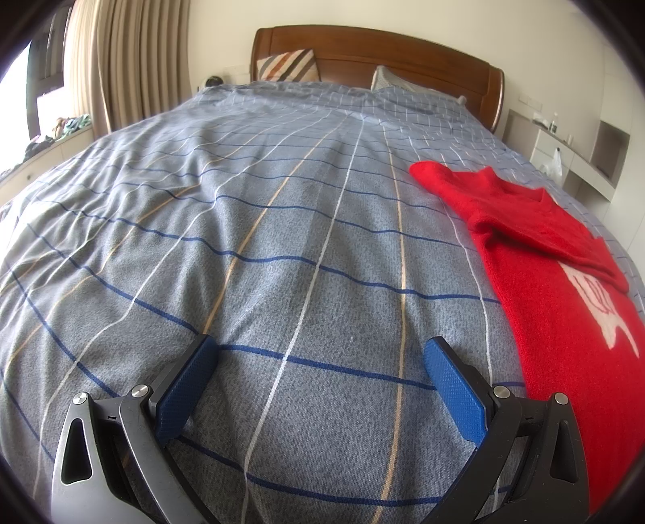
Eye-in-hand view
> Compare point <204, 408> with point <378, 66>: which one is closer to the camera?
point <204, 408>
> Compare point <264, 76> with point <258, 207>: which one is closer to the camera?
point <258, 207>
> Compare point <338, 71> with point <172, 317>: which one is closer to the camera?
point <172, 317>
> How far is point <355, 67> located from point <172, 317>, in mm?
approx. 1767 millimeters
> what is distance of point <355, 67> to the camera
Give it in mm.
approx. 1220 millimeters
